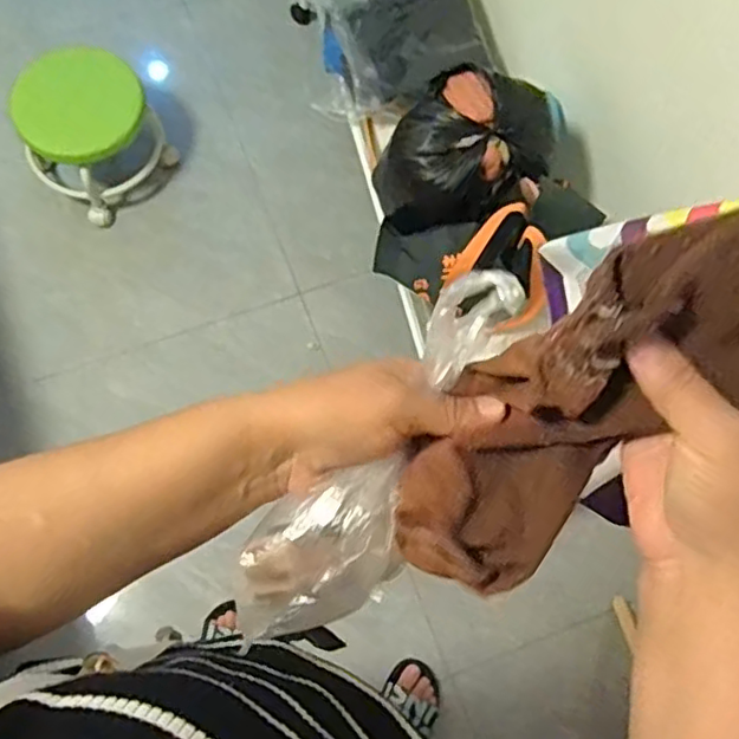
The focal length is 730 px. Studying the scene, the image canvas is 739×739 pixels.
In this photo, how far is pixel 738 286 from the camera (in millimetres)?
270

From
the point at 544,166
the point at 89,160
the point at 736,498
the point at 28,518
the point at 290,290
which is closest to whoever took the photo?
the point at 736,498

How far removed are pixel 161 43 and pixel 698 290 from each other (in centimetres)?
188.9

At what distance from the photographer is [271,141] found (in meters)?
1.654

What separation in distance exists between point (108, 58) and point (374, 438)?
1.402m

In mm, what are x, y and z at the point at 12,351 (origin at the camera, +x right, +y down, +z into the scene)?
(-755, -37, 1517)

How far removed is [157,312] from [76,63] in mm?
516

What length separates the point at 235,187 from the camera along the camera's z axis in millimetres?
1625

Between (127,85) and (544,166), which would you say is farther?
(127,85)

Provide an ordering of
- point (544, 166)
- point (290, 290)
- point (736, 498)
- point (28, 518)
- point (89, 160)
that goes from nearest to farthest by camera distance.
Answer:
1. point (736, 498)
2. point (28, 518)
3. point (544, 166)
4. point (89, 160)
5. point (290, 290)

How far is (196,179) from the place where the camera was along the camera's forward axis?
165.0 centimetres

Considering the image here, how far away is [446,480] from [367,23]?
4.474ft

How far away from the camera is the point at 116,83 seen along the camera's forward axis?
1.475 metres

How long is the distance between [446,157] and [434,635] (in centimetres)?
86.2

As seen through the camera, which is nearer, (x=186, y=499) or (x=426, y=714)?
(x=186, y=499)

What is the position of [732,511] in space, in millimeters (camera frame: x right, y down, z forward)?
(141, 55, 283)

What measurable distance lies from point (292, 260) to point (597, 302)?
53.14 inches

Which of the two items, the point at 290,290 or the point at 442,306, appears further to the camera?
the point at 290,290

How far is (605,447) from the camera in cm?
34.0

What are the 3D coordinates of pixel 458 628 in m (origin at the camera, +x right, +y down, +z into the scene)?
(0.166, 0.487, 1.347)

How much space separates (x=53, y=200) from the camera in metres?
1.594

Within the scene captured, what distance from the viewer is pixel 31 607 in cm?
33.7

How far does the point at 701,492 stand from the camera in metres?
0.289
